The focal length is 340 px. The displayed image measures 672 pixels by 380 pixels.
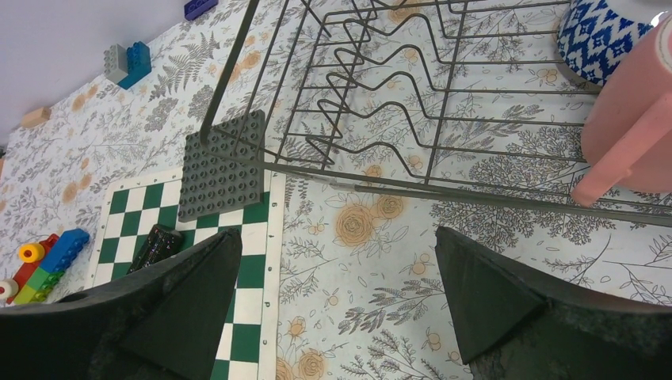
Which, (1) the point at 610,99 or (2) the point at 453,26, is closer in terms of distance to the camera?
(1) the point at 610,99

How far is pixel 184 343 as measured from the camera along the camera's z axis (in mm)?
97

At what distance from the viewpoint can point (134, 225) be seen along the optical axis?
0.487 m

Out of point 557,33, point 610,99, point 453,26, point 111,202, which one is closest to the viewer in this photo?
point 610,99

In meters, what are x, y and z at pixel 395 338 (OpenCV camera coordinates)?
(0.050, 0.128, 0.301)

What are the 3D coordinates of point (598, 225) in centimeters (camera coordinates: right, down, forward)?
(20.3, 2.5, 26.5)

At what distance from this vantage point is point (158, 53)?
1.980ft

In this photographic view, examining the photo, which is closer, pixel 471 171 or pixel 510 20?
pixel 471 171

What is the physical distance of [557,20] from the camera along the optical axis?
0.326m

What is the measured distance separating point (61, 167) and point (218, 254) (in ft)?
2.252

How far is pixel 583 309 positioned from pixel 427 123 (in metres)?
0.307

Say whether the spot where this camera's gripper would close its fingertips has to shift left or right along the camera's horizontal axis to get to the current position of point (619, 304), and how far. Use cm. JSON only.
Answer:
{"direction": "right", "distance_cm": 5.7}

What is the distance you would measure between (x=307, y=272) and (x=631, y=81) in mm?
294

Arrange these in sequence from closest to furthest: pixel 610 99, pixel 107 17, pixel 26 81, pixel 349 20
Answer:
pixel 610 99 < pixel 349 20 < pixel 107 17 < pixel 26 81

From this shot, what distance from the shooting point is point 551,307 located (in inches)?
2.69

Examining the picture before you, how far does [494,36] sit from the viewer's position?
0.348 metres

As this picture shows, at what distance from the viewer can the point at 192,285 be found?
0.102 metres

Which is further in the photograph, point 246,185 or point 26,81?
point 26,81

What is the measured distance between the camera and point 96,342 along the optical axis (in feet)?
0.204

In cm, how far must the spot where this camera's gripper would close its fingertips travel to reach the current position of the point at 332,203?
21.8

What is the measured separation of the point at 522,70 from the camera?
1.068ft

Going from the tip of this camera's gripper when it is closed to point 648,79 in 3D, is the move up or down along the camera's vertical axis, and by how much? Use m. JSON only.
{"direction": "up", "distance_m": 0.077}

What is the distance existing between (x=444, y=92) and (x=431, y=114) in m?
0.027

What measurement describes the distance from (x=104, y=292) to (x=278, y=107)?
388 mm

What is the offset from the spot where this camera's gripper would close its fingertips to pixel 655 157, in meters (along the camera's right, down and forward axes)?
(0.178, -0.039, 0.040)

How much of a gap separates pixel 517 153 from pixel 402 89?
0.452 feet

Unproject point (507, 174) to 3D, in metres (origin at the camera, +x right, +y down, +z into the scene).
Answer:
(0.150, -0.017, 0.304)
